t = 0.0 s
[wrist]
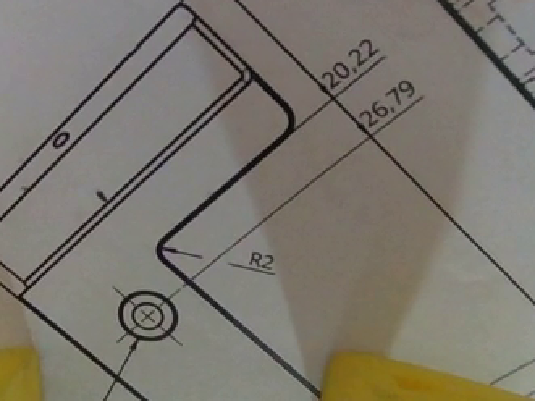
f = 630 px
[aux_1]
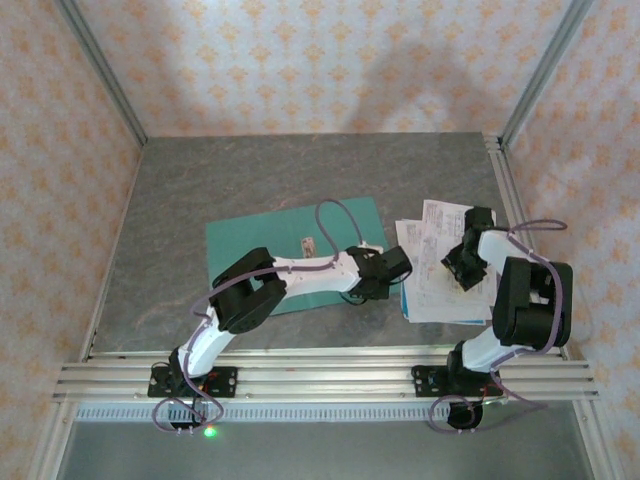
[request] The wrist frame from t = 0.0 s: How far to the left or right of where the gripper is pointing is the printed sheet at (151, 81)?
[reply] Left by 0.5 cm.
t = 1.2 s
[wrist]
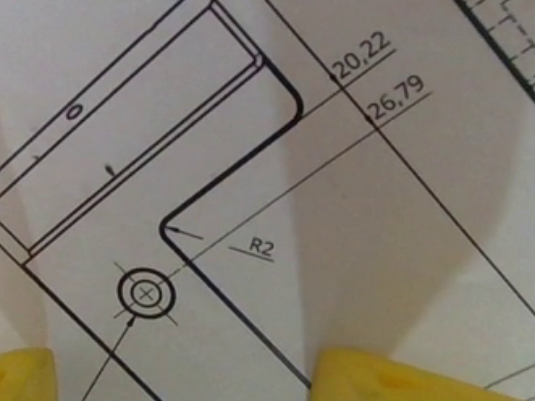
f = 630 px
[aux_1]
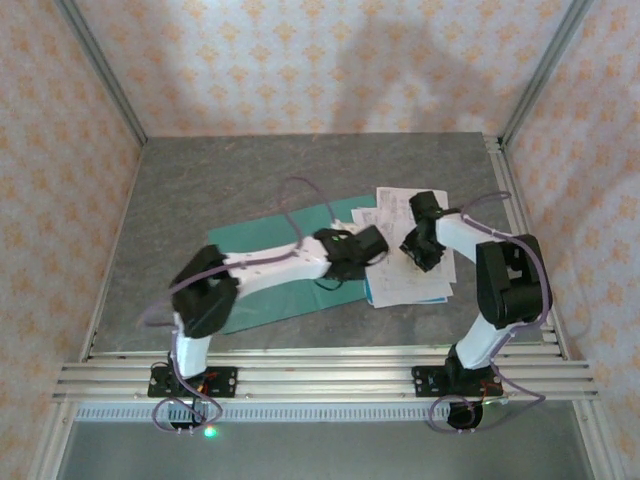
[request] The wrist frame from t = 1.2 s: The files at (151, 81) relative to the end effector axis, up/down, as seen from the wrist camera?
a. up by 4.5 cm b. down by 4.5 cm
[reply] a.
